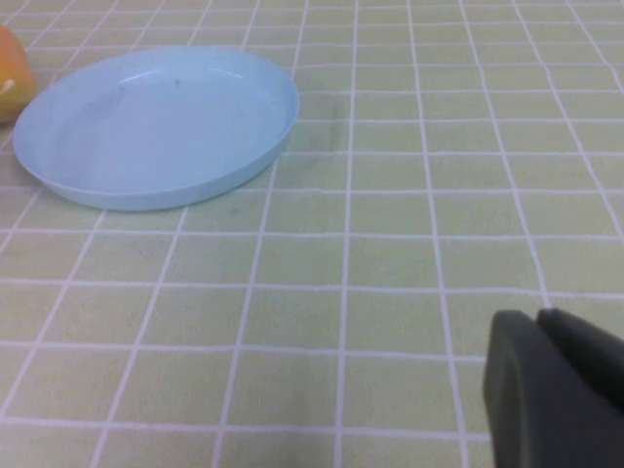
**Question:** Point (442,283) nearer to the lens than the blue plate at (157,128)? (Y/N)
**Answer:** Y

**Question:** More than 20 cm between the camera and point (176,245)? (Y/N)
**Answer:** Y

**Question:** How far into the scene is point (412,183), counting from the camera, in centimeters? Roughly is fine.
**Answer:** 37 cm

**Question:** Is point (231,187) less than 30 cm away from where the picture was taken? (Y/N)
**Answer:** N

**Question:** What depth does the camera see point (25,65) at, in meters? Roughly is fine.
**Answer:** 0.46 m

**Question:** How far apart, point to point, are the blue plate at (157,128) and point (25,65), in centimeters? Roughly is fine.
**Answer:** 12 cm

